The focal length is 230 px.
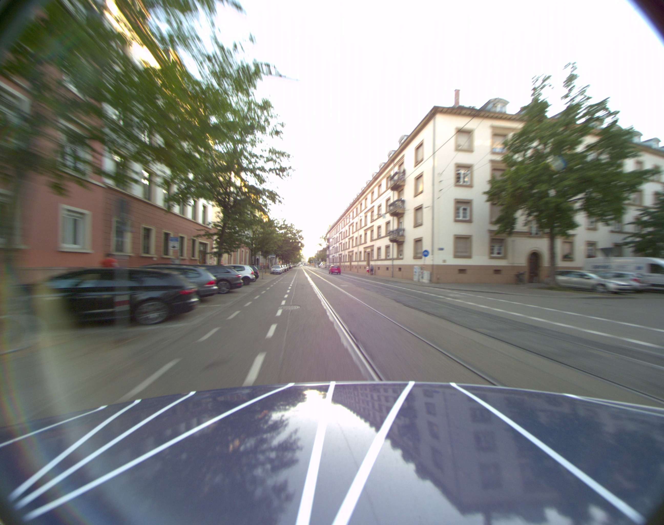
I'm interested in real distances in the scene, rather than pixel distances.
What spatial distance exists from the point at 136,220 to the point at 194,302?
34.6ft

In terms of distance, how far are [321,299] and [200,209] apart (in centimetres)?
1797

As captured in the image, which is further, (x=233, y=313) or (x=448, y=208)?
(x=448, y=208)

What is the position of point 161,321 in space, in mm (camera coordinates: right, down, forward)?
(-4418, 1432, 5993)

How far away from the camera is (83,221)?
10.5m

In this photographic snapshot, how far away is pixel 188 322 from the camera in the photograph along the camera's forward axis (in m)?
6.91

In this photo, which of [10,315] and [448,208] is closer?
[10,315]

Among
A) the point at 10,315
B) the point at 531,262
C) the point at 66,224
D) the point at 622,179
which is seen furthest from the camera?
the point at 531,262

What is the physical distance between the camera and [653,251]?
21602 millimetres

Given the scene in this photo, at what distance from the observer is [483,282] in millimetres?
20825

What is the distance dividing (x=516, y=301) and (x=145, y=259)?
21.2 m

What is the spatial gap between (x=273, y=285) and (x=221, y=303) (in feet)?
26.5

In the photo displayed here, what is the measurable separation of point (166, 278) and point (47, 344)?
2.42 meters

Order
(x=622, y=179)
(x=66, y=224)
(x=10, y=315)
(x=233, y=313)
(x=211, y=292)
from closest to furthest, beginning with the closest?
(x=10, y=315)
(x=233, y=313)
(x=211, y=292)
(x=66, y=224)
(x=622, y=179)

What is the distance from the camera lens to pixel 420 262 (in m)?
22.6

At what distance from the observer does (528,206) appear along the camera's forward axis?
57.5ft

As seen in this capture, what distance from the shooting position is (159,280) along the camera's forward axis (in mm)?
6276

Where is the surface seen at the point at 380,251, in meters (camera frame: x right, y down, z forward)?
(7.07, -2.01, 35.08)

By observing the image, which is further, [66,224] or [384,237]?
[384,237]

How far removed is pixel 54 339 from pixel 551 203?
21.0m

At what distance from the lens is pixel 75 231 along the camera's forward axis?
34.3 ft

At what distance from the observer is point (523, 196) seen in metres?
14.8

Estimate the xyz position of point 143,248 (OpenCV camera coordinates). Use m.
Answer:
(-12.00, -1.03, 14.73)
